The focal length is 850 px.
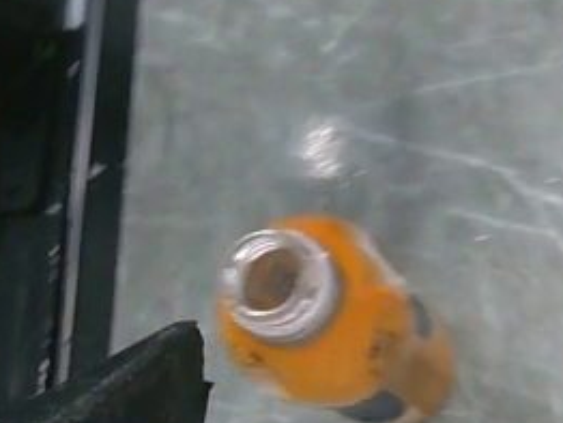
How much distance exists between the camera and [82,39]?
54.6cm

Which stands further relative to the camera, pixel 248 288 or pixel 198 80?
pixel 198 80

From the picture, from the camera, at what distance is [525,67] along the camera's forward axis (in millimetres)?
460

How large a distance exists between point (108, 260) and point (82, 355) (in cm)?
5.4

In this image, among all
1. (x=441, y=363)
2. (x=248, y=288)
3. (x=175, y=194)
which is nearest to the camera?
(x=248, y=288)

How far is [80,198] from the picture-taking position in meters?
0.519

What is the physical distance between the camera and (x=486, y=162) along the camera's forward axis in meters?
0.451

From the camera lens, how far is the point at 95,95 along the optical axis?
535 mm

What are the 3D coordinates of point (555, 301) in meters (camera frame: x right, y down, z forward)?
(0.141, 0.047, 0.420)

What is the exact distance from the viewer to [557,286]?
0.422 m

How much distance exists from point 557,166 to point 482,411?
0.136 metres

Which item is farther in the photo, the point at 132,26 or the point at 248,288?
the point at 132,26

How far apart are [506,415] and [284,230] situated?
0.705 ft

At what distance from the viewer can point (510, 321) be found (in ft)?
1.392

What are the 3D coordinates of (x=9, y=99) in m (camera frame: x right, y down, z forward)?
(-0.156, -0.065, 0.536)

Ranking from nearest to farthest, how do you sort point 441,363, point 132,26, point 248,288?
point 248,288 < point 441,363 < point 132,26

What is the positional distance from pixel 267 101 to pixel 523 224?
6.47 inches

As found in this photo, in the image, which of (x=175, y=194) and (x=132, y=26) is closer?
(x=175, y=194)

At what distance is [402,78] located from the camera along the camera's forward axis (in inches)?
18.88

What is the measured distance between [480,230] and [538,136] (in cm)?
6.2

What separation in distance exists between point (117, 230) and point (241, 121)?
0.309 ft

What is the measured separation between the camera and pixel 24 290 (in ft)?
1.669

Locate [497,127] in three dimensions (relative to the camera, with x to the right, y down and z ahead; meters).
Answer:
(0.118, -0.046, 0.455)
